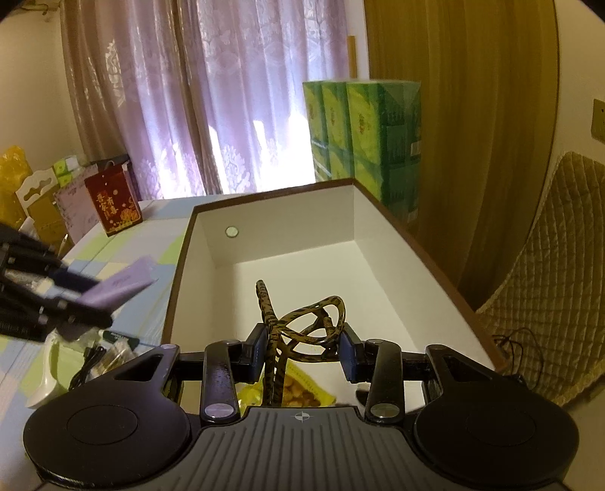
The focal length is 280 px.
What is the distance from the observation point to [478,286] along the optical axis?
772mm

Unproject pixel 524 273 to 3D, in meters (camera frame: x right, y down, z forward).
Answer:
(0.570, 0.033, 0.560)

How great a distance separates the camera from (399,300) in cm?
33.2

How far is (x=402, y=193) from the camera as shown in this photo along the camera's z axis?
44.7 centimetres

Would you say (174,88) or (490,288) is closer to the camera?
(490,288)

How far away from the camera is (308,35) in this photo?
3.350 ft

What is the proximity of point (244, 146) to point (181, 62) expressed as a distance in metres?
0.618

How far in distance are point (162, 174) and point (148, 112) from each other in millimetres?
410

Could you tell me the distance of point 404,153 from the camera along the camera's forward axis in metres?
0.404

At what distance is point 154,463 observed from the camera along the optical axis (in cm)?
3.6

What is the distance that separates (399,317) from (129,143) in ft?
6.037

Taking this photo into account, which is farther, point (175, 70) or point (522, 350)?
point (175, 70)

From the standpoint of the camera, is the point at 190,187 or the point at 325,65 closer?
the point at 325,65

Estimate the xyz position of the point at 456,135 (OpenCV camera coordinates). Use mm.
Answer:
(347, -281, 523)

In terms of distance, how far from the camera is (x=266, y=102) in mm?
1280

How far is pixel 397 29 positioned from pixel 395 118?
263 mm

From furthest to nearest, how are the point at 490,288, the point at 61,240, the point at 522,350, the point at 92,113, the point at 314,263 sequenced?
the point at 92,113 > the point at 61,240 > the point at 490,288 > the point at 522,350 > the point at 314,263

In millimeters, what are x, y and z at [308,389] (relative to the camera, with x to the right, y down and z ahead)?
(6, 132, 267)

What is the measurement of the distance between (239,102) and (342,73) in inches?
21.91

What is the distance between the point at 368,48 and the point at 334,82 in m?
0.151

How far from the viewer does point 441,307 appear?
0.233 meters

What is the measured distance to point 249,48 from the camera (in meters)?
1.103

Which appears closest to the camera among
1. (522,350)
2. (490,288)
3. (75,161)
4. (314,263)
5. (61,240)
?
(314,263)
